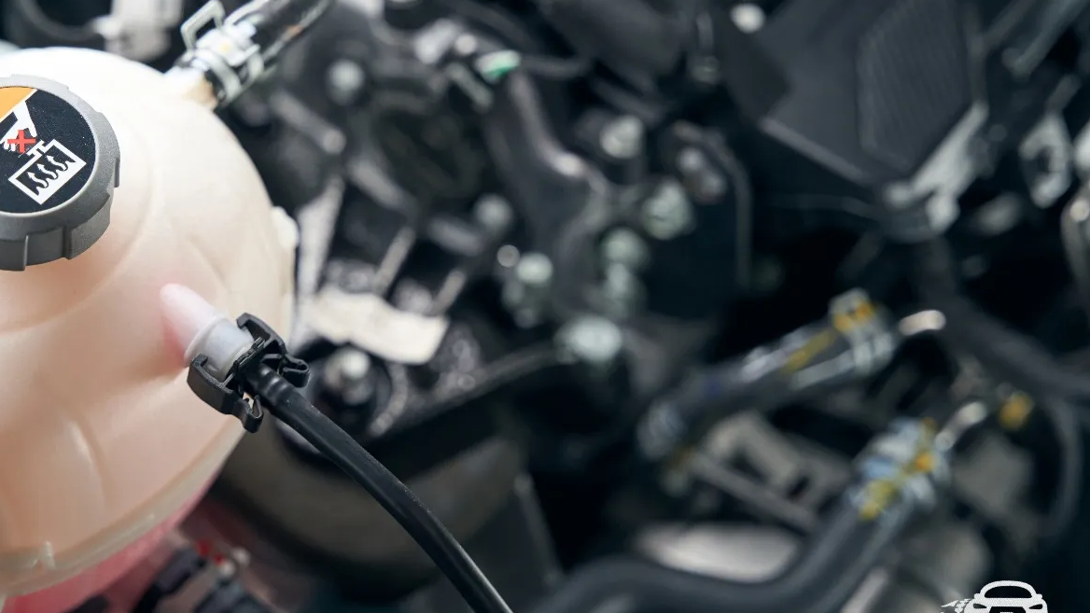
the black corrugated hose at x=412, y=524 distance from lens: 56.4cm.
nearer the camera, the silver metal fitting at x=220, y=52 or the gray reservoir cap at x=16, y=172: The gray reservoir cap.
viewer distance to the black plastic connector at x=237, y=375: 56.5cm.
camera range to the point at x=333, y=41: 91.6cm.
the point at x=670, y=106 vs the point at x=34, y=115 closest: The point at x=34, y=115.
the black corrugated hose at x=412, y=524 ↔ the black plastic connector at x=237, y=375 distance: 7.0cm.
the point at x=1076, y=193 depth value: 96.1cm.
